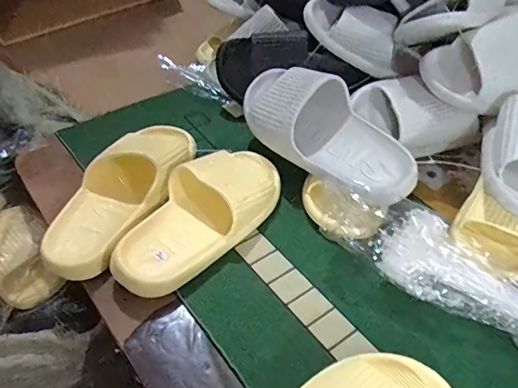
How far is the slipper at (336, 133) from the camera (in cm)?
53.8
